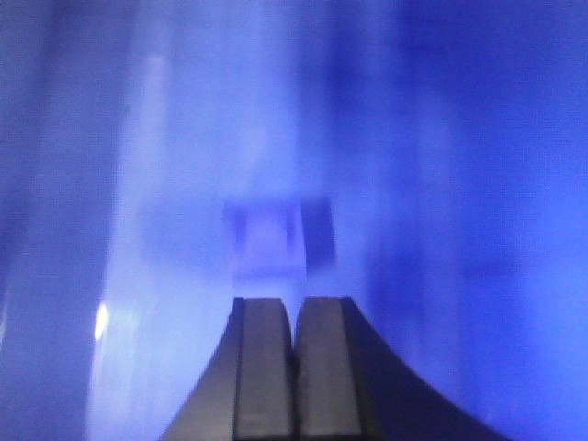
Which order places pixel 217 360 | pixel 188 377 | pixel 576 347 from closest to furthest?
pixel 217 360, pixel 576 347, pixel 188 377

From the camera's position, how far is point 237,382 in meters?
0.079

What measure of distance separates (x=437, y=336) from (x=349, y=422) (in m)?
0.269

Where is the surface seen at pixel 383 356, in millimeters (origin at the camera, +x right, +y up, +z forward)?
(17, -28, 85)

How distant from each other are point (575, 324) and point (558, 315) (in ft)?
0.041

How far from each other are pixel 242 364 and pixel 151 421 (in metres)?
0.234

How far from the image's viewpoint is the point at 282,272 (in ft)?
0.828

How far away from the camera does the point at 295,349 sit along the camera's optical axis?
0.088m

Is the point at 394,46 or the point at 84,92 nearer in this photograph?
the point at 84,92

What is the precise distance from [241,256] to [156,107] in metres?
0.156

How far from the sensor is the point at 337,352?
0.279 feet

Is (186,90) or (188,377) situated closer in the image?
(188,377)

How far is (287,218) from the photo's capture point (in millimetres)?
244

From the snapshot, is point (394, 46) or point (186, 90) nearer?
point (186, 90)

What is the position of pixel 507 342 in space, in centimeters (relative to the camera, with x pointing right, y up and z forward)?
(13.2, -8.4, 28.1)

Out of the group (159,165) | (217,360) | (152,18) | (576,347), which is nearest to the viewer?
(217,360)

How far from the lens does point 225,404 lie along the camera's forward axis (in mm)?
75

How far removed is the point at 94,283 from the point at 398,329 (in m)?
0.206

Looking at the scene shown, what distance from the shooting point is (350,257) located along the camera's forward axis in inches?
12.89

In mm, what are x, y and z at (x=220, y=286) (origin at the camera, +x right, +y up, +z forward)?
(-49, -55, 307)

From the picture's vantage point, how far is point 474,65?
0.341 meters

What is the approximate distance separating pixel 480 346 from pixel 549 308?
6.4cm

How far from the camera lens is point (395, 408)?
0.232ft
